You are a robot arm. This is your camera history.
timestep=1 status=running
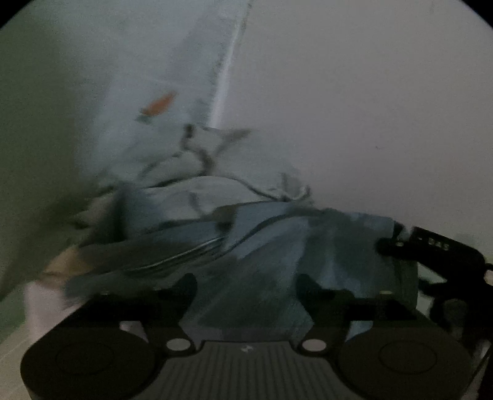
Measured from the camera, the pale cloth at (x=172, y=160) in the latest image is 27.7 cm away.
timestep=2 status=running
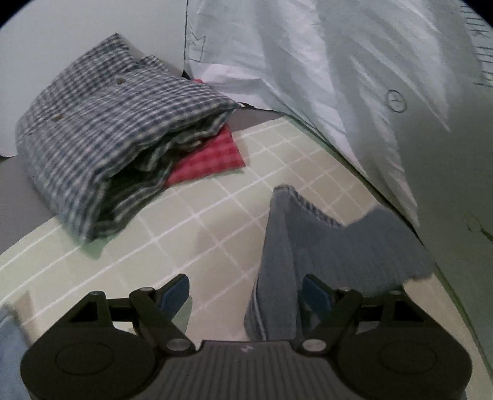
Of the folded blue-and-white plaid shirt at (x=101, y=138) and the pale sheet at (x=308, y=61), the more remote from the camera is the pale sheet.
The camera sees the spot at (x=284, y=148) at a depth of 31.5 cm.
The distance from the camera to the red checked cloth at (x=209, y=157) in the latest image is 24.6 cm.
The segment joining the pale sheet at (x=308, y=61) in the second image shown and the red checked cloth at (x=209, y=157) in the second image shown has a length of 20.5 cm.
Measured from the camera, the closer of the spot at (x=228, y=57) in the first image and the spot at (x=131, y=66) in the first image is the spot at (x=131, y=66) in the first image.
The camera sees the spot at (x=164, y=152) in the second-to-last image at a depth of 28.8 cm.
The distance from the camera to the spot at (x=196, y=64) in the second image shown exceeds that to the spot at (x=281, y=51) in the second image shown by 4.8 cm.
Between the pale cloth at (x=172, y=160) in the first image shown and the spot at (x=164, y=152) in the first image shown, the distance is 2.7 cm.
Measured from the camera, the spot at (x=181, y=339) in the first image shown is 6.2 cm away.
